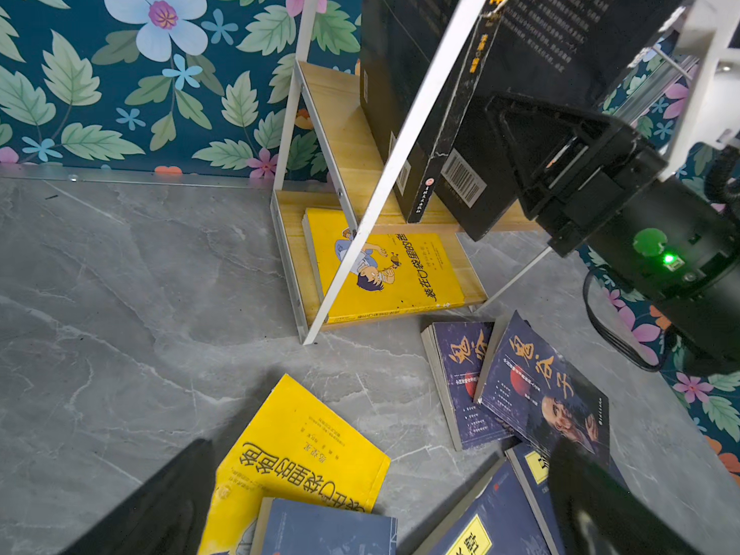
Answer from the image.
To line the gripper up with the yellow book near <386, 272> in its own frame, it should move 0.8 cm right and 12.2 cm down.
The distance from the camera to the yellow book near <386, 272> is 44.8 cm.
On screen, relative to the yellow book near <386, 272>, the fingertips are lower.
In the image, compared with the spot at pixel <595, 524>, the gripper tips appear higher.
